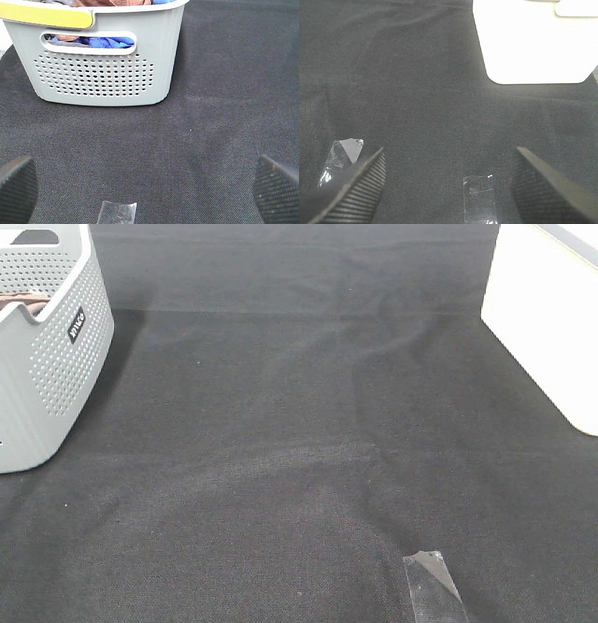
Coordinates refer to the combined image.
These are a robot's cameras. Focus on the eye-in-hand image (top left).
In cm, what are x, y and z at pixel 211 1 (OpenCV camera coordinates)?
(15.7, -28.0, 69.8)

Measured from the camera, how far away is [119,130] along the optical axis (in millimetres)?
443

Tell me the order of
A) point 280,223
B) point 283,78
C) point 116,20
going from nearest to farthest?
point 280,223 < point 116,20 < point 283,78

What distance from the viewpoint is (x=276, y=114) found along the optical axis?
472 millimetres

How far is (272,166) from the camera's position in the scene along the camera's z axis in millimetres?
108

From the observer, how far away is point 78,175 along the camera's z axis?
1.285 ft

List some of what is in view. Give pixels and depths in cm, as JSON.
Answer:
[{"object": "grey basket", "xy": [102, 76], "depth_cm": 40.9}]

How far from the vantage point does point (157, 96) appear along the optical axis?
1.517 feet

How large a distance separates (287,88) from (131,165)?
32.1 cm

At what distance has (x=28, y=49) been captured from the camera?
0.373 meters

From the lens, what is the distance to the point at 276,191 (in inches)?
4.18

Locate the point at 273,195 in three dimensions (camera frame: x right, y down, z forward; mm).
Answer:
(47, 32, 108)

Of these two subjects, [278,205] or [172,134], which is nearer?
[278,205]

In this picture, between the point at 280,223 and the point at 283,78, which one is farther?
the point at 283,78

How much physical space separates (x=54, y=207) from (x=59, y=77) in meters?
0.183

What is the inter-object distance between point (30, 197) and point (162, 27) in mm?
273

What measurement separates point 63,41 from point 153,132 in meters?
0.192

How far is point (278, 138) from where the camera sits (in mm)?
441
